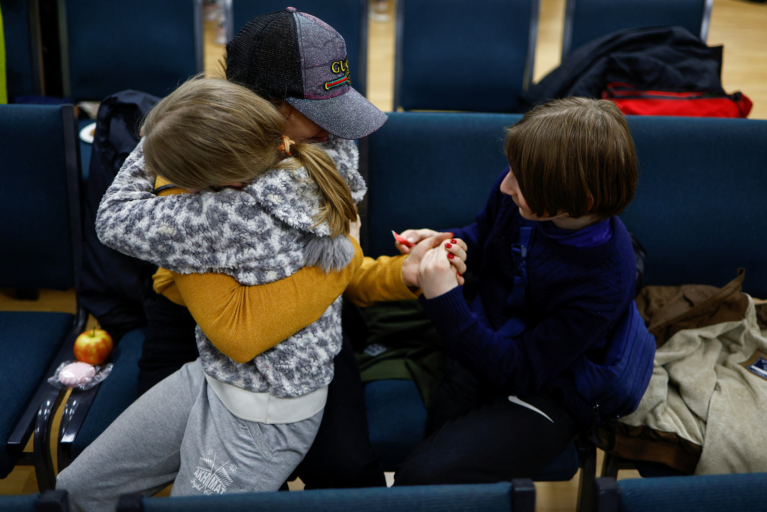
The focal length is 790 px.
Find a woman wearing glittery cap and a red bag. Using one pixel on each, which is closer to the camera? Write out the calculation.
Woman wearing glittery cap: at (257, 308), depth ≈ 109.5 cm
Red bag: at (676, 102), depth ≈ 185.3 cm
Compare the depths: 109.5 < 185.3
Answer: woman wearing glittery cap
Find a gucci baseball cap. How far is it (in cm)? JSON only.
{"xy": [301, 71], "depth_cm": 110.4}
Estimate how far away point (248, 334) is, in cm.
109.1
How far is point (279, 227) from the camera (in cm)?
108.4
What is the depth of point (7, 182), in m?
1.394
